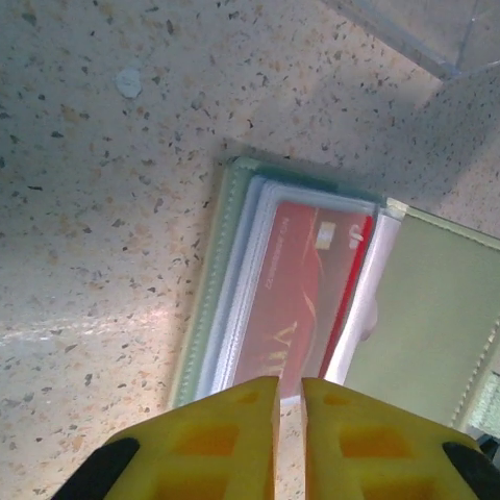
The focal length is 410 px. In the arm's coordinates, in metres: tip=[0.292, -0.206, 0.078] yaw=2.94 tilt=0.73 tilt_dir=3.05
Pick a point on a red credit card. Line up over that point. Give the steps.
Red credit card: pixel (301, 303)
Spot straight below the gripper: (161, 291)
Offset right in the picture ≈ 0.046 m
Offset up in the picture ≈ -0.014 m
Picture right, in the arm's axes = (cos(yaw), sin(yaw)) = (cos(2.94), sin(2.94)) = (-0.980, 0.200)
Picture up, in the arm's axes = (-sin(yaw), cos(yaw)) = (-0.200, -0.980)
Move = offset right × picture right + offset up × picture up = 0.046 × (-0.980, 0.200) + (-0.014) × (-0.200, -0.980) = (-0.042, 0.023) m
Target = tip + move = (0.292, -0.206) + (-0.042, 0.023) = (0.250, -0.183) m
Distance to move = √((-0.042)² + 0.023²) = 0.048 m
Lined up before moving (within 0.02 m)? 0.048 ≥ 0.02, so no
